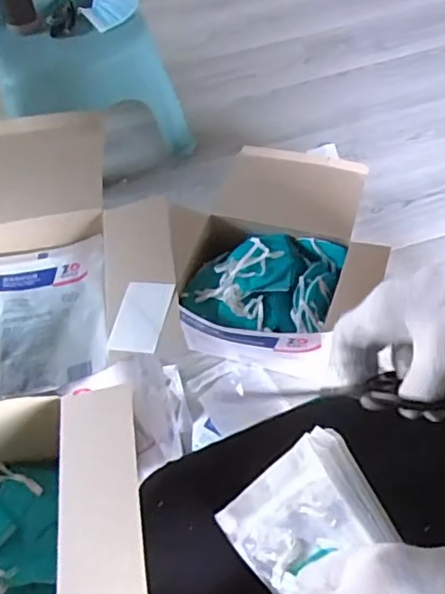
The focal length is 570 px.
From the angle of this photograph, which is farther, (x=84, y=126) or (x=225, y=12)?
(x=225, y=12)

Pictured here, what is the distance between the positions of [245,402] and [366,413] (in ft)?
1.93

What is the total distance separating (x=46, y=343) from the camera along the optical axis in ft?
1.94

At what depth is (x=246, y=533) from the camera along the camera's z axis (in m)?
0.43

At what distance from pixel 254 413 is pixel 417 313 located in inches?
26.31

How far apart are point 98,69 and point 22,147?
23.57 inches

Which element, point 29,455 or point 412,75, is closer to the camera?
point 29,455

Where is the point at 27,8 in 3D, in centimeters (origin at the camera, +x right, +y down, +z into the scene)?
(-43.2, -64.0, 124.6)

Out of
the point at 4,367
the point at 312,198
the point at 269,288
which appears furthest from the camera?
the point at 312,198

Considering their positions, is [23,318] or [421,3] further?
[421,3]

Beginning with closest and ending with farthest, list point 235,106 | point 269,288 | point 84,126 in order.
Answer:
point 84,126 → point 269,288 → point 235,106

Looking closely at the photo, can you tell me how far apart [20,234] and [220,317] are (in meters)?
0.44

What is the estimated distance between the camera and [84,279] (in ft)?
2.07

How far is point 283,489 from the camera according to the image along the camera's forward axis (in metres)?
0.39

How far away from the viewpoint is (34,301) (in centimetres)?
61.9

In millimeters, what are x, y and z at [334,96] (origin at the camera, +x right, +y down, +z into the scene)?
(308, -552, 1528)

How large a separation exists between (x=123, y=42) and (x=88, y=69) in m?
0.11

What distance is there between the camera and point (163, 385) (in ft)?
3.56

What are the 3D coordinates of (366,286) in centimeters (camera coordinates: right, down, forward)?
(24.6, -1.8, 97.2)

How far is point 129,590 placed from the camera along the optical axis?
0.40 m

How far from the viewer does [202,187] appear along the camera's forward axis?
1.40 metres

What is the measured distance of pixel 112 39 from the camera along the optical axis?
125.2 cm

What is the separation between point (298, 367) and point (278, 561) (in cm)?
67.7
